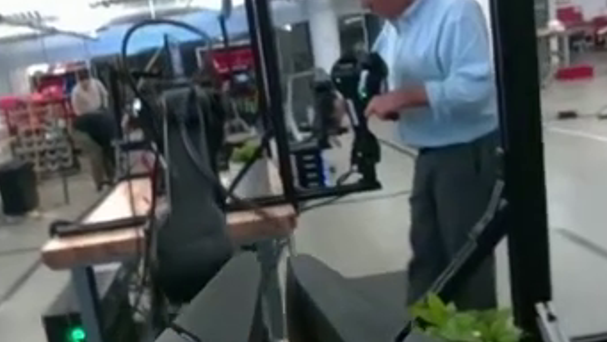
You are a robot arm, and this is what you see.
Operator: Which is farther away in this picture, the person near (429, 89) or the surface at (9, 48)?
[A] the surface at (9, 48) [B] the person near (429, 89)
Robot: A
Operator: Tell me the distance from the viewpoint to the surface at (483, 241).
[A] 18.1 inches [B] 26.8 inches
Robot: B
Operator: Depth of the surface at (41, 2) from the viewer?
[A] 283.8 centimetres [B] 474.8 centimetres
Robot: B
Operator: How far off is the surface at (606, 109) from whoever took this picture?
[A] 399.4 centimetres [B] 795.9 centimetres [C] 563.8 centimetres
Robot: C
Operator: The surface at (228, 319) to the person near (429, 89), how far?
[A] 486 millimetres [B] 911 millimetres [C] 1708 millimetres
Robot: C
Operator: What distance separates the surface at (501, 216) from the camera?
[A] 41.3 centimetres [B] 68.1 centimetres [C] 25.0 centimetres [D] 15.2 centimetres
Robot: B
